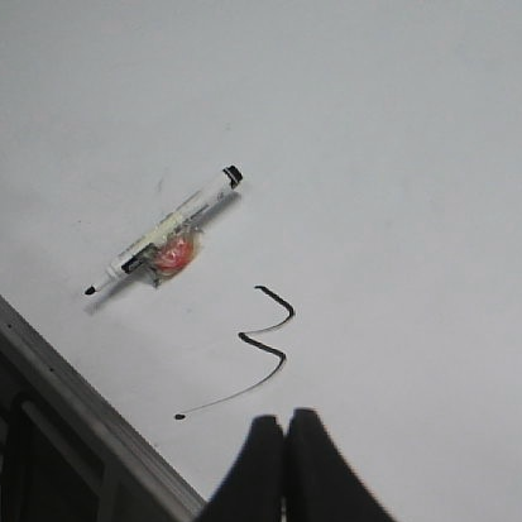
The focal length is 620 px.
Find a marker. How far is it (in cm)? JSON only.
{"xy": [216, 190], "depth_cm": 44.7}
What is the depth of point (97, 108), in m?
0.57
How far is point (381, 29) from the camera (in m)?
0.49
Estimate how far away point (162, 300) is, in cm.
43.8
